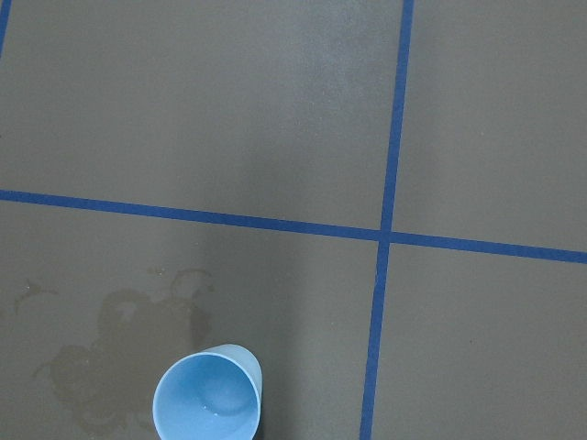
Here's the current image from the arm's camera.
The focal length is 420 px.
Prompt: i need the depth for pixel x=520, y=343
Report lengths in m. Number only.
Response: 0.368

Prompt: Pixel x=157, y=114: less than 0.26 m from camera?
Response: nope

